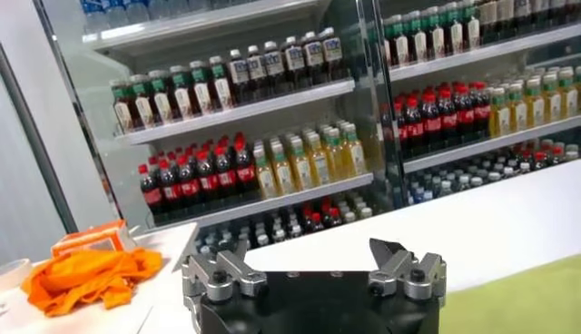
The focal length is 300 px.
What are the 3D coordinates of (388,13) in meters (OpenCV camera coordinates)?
(0.429, -0.691, 1.297)

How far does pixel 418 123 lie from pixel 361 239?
756mm

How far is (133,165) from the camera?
1.175m

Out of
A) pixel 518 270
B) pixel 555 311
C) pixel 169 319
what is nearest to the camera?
pixel 555 311

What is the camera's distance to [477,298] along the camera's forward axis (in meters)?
0.370

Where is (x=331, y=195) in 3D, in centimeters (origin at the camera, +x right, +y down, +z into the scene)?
(18.6, 10.8, 135.5)

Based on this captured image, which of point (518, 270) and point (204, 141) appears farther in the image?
point (204, 141)

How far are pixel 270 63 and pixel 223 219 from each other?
1.944 ft

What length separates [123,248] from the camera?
715 mm

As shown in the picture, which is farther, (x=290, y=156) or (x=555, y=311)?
(x=290, y=156)

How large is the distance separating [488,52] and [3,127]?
7.419 feet

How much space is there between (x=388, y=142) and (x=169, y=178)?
797 mm

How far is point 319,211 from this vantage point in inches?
49.95

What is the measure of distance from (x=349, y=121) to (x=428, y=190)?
1.469 feet

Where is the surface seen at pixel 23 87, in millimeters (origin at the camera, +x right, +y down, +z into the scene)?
(-1361, -427, 1510)

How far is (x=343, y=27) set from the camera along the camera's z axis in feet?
3.498

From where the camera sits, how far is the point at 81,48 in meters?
0.992

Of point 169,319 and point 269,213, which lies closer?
point 169,319

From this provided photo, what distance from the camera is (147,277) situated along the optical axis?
61.9cm

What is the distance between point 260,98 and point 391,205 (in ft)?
2.037

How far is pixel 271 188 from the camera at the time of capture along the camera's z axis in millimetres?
1133

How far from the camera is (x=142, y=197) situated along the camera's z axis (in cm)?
114.6

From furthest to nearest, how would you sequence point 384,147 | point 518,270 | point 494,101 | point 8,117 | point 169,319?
point 8,117 > point 494,101 > point 384,147 > point 169,319 > point 518,270
